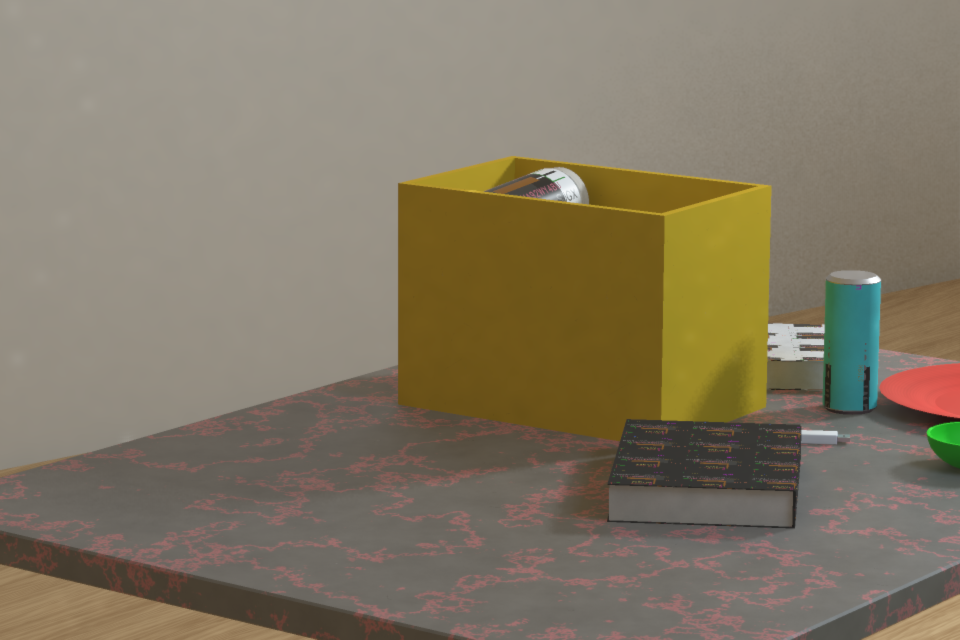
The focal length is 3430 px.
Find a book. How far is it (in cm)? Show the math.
Position in the image: (706, 474)
Edge pixels: (611, 470), (798, 476)
Size in the image = sqrt((798 - 611)^2 + (476 - 470)^2) = 187 px
Real size ≈ 16.3 cm
Depth = focal length * real size / size in the image = 3430 * 16.3 / 187 = 299.0 cm
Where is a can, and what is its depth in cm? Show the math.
Position in the image: (851, 342)
Edge pixels: (849, 414), (853, 270)
Size in the image = sqrt((853 - 849)^2 + (414 - 270)^2) = 144 px
Real size ≈ 14.0 cm
Depth = focal length * real size / size in the image = 3430 * 14.0 / 144 = 333.5 cm
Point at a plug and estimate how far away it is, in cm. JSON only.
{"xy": [823, 437], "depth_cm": 321.4}
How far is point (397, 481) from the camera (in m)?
3.07
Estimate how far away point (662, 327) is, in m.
3.17
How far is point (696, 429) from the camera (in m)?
3.13
